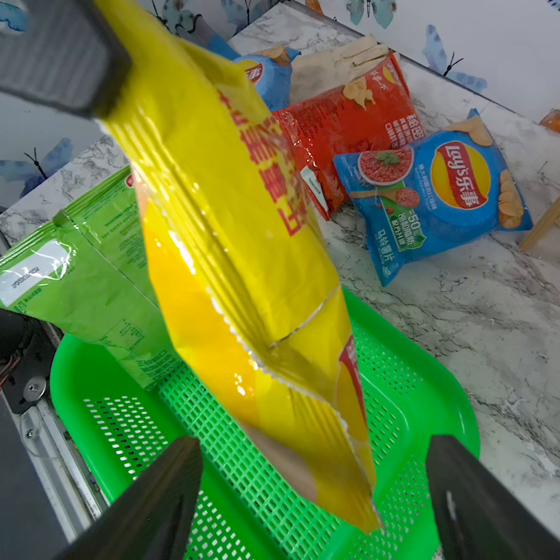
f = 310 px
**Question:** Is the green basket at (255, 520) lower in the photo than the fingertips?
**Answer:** Yep

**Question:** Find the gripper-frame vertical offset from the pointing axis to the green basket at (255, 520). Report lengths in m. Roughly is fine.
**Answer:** 0.27 metres down

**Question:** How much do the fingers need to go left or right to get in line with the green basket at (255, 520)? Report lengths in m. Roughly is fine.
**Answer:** 0.05 metres left

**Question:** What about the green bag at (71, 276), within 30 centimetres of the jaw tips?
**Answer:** Yep

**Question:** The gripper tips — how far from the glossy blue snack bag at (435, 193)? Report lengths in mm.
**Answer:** 352 millimetres

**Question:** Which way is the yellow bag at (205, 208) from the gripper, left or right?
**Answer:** Left

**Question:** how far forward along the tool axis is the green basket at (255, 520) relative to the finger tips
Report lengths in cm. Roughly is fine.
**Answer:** 12 centimetres

